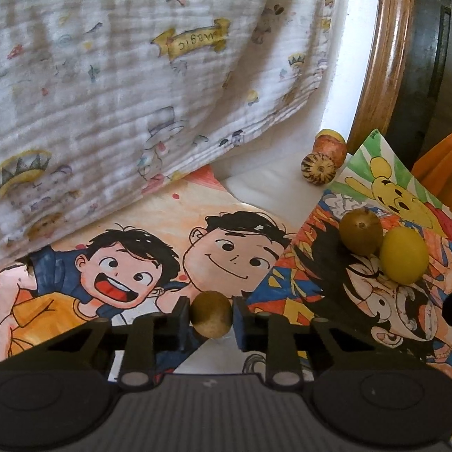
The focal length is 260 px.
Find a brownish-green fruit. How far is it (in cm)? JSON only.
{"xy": [361, 232], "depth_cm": 22.3}
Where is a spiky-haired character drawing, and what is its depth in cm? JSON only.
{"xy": [365, 296], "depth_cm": 19.7}
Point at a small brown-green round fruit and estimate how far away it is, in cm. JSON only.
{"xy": [211, 314], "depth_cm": 13.6}
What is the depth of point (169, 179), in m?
0.22
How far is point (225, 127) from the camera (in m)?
0.24
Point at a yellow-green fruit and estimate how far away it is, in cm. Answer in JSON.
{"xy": [403, 255], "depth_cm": 19.4}
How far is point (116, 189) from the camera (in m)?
0.17
